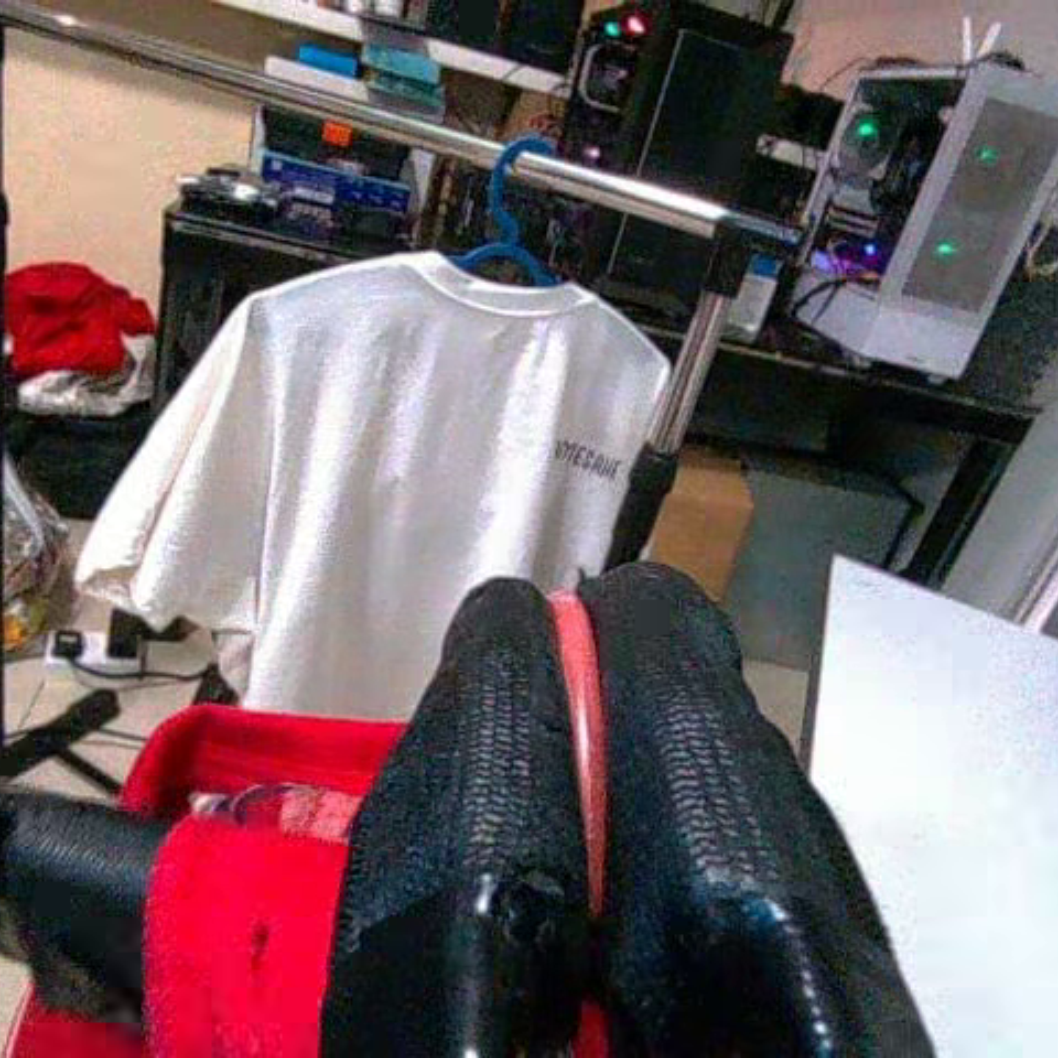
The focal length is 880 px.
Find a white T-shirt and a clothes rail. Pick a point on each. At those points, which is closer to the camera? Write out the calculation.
White T-shirt: at (397, 430), depth ≈ 64.8 cm
Clothes rail: at (741, 232), depth ≈ 54.6 cm
Comparison: 54.6 < 64.8
Closer: clothes rail
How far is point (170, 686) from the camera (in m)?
1.35
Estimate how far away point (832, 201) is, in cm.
160.8
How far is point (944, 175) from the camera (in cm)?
128.6
